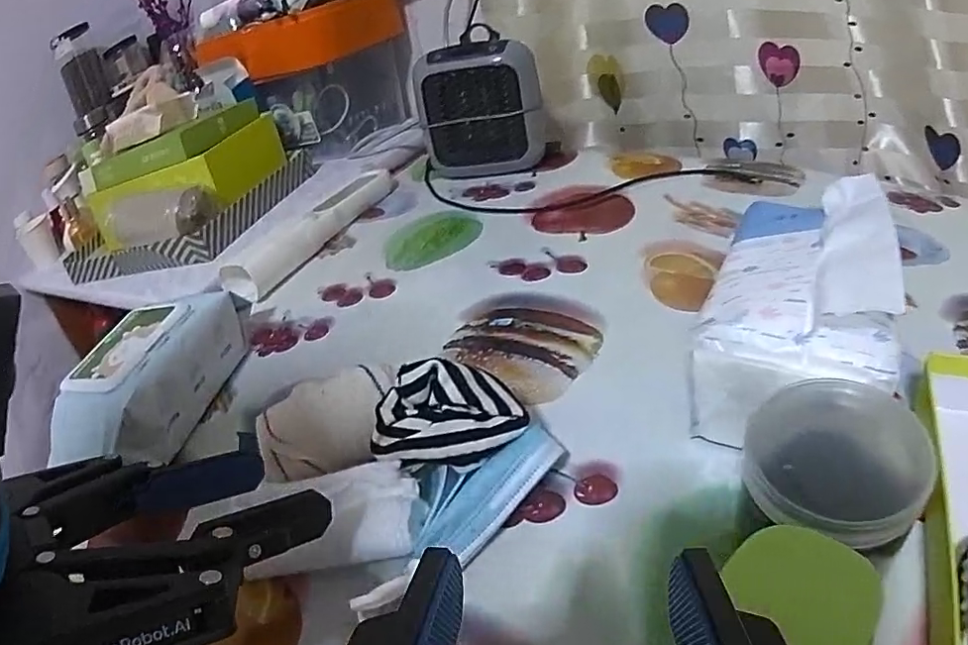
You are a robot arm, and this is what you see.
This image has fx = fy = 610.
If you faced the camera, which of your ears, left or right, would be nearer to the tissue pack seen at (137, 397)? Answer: Right.
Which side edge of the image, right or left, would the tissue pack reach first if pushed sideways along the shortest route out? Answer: Left.
